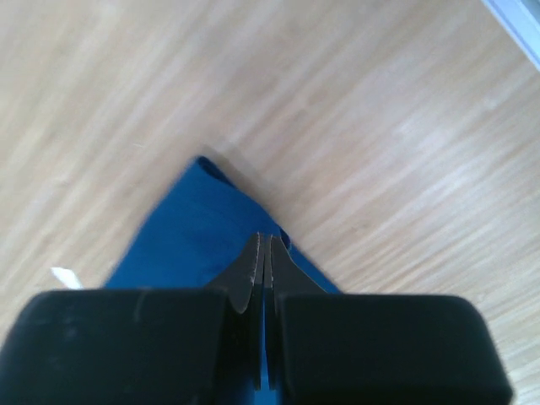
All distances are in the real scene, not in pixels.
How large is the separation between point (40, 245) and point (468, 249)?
281mm

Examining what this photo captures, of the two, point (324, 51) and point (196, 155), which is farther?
point (196, 155)

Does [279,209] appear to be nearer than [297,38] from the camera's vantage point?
No

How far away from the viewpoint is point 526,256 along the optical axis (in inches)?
6.76

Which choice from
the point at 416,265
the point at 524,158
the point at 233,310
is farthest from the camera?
the point at 416,265

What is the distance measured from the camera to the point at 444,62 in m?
0.15

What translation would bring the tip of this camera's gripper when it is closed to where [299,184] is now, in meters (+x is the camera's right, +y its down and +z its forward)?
(0.018, -0.028, 0.036)

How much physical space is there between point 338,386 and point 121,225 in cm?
21.7

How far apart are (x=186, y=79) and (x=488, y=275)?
0.647 feet

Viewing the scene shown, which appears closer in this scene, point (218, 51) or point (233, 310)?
point (233, 310)

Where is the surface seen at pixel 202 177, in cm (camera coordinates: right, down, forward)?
(-3.9, -1.4, 18.6)

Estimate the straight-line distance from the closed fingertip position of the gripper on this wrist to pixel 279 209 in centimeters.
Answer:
4.5

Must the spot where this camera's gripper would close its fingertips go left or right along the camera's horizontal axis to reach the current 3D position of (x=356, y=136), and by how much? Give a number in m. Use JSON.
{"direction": "right", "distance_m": 0.047}

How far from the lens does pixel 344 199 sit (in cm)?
18.3

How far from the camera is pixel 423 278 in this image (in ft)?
0.61

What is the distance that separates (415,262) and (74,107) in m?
0.22

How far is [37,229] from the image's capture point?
0.769 feet

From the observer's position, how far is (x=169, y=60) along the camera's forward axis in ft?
0.59

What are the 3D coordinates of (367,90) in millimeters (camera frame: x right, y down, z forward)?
(48, -56, 164)

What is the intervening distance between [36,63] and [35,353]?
0.744ft

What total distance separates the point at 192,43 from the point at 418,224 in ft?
0.51

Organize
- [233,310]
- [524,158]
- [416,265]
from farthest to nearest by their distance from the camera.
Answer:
1. [416,265]
2. [524,158]
3. [233,310]

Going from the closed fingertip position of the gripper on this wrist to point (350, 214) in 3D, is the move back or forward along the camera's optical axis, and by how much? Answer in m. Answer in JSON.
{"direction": "forward", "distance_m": 0.035}

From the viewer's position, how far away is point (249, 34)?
0.17 m

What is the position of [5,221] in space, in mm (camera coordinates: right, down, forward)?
(-194, 14, 239)

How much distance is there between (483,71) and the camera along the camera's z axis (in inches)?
5.98

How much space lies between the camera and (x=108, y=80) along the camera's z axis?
190 mm
